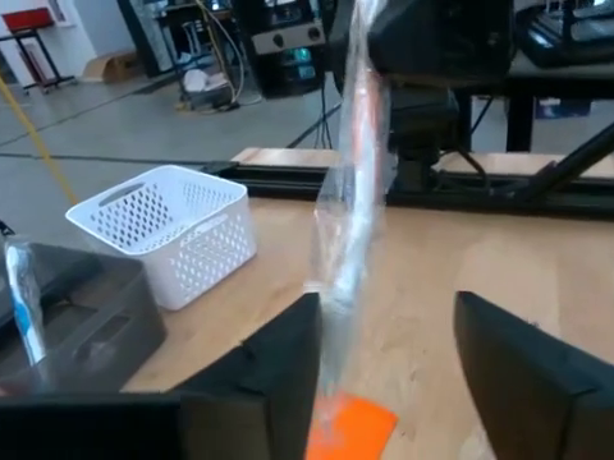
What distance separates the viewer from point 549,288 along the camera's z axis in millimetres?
368

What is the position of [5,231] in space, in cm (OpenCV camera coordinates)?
(-180.0, 1.3, 265.9)

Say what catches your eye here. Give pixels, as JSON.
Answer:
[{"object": "wrapped toothbrush", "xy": [351, 206]}]

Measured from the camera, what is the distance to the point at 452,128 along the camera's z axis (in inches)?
19.52

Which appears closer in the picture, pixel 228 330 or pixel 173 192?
pixel 228 330

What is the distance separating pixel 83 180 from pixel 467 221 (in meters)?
3.36

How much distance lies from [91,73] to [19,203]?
3582 millimetres

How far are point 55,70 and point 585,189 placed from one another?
6817 millimetres

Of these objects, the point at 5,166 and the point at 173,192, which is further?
the point at 5,166

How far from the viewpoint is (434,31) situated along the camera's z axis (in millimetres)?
134

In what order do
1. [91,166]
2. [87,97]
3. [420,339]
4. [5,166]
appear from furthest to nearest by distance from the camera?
[87,97] → [5,166] → [91,166] → [420,339]

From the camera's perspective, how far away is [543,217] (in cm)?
45.7

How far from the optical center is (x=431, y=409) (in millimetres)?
297

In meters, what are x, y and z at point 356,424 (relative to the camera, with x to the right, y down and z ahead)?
(0.037, 0.143, 0.300)

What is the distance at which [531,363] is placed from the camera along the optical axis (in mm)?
66

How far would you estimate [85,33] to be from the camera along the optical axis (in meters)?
5.67

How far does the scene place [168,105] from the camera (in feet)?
15.42

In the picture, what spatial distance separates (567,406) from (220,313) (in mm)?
407
